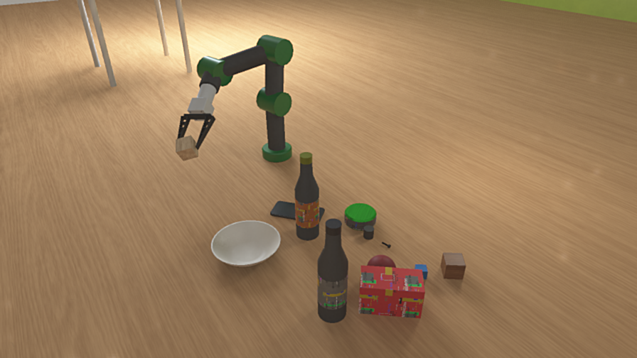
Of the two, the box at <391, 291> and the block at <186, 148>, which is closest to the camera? The box.
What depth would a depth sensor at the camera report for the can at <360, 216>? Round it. 113 cm.
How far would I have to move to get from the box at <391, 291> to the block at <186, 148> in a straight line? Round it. 66 cm.
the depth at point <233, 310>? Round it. 91 cm.
